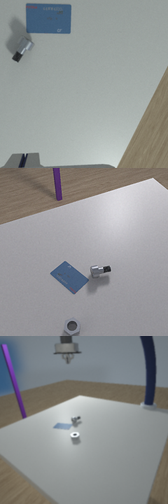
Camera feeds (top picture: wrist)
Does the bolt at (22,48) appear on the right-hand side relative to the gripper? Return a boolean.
false
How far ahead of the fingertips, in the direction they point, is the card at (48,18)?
27.2 centimeters
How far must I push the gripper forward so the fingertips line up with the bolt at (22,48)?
25.0 centimeters
